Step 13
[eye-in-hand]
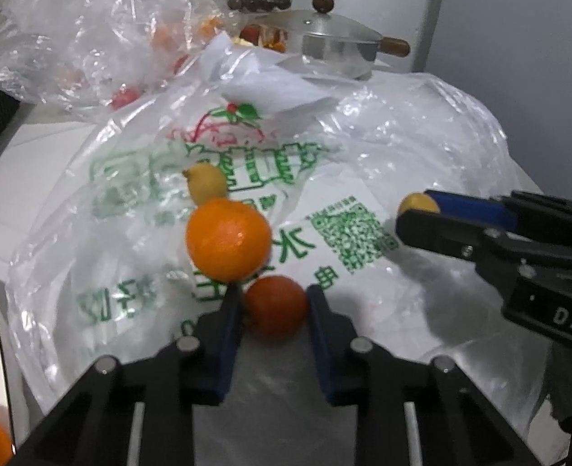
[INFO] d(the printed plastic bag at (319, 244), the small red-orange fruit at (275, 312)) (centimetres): 6
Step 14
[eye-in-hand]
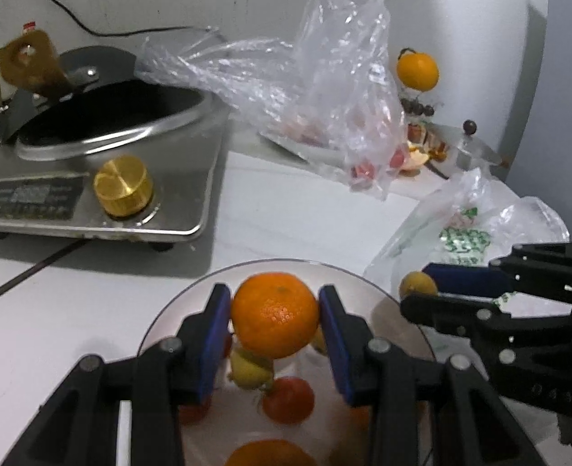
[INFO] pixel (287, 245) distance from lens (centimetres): 26
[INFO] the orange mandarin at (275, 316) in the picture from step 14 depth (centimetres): 10
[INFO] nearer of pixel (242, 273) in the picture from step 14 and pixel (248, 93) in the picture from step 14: pixel (242, 273) in the picture from step 14
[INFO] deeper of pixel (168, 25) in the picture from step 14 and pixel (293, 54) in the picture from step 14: pixel (168, 25) in the picture from step 14
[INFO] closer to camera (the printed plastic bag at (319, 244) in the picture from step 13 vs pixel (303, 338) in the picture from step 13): pixel (303, 338) in the picture from step 13
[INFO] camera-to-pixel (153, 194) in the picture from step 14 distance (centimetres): 17
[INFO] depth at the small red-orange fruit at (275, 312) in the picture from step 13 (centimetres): 10
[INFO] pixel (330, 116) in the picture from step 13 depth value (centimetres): 18
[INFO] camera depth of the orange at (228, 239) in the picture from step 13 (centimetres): 11
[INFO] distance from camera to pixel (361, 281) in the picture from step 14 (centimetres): 19
